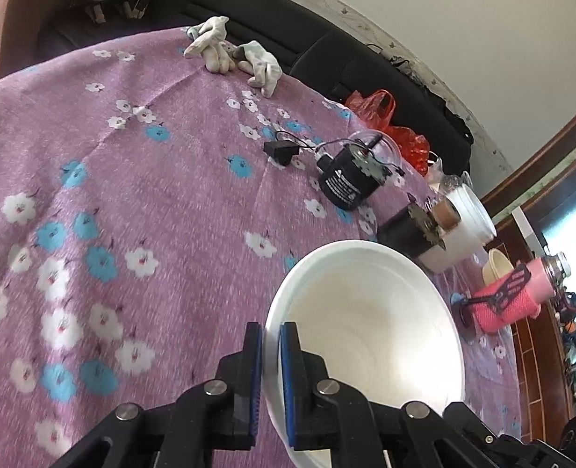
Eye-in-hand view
Tell me how much more distant the spot at (258, 108) is than the spot at (152, 376). Measure in centimetres. Answer: 22.1
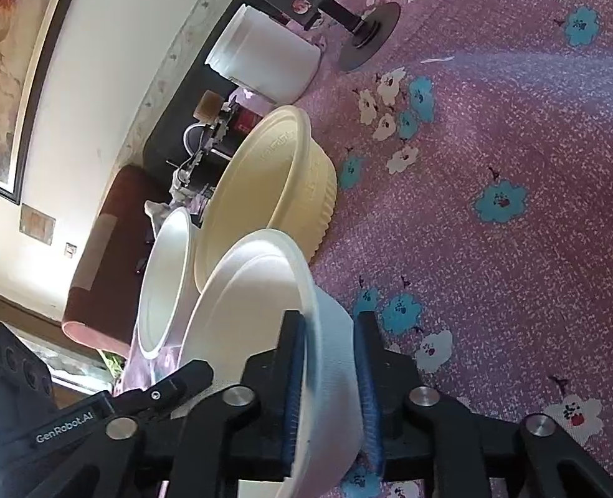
Tell me how much more distant the spot at (344, 91) is than the spot at (383, 448). Measure in centimetres. Answer: 23.5
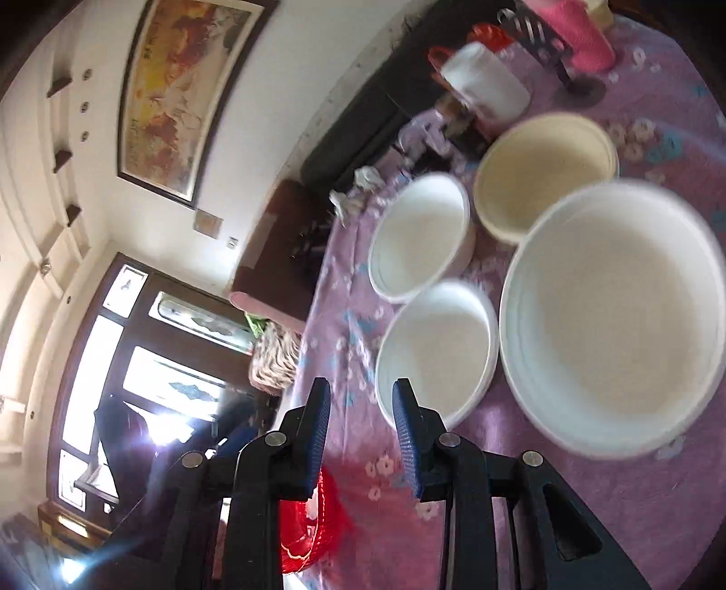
Tell me how much more distant the spot at (355, 430) is than the spot at (396, 534). Measure in centimetres. Answer: 13.0
